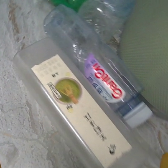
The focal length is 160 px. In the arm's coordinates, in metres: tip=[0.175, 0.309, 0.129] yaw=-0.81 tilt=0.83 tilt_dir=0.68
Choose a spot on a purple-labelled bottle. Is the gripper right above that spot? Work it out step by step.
Purple-labelled bottle: at (108, 79)
Where the gripper would land: (72, 164)
Error right in the image ~ 0.036 m
Error up in the image ~ 0.087 m
Image right, in the arm's axes = (cos(yaw), sin(yaw)) = (cos(-0.81), sin(-0.81)) = (0.689, -0.724)
Image up, in the arm's axes = (-sin(yaw), cos(yaw)) = (0.724, 0.689)
Move = error right * image right + error up * image up = 0.036 * (0.689, -0.724) + 0.087 * (0.724, 0.689) = (0.088, 0.034) m
Goal = tip + move = (0.175, 0.309) + (0.088, 0.034) = (0.263, 0.343) m
Length of the move = sqrt(0.088**2 + 0.034**2) = 0.094 m
Lined up (within 0.02 m)? 0.094 >= 0.02, so no
